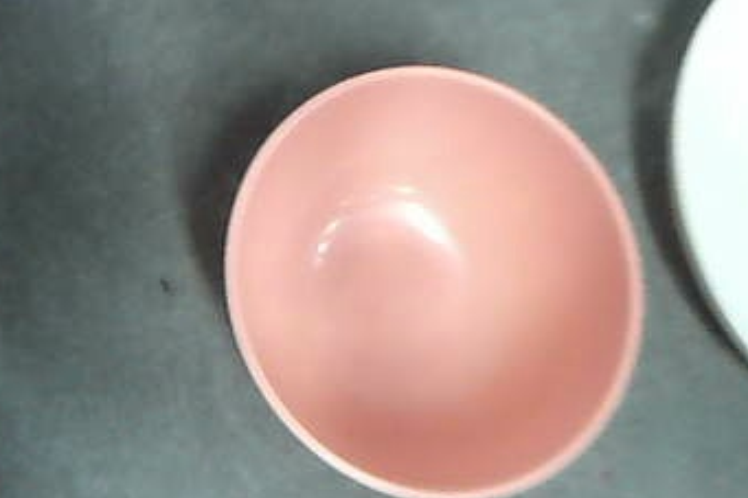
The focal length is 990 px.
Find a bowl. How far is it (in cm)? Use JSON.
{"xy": [435, 279], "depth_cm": 32.7}
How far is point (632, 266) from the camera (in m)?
0.294
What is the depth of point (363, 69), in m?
0.338
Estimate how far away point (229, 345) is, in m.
0.309
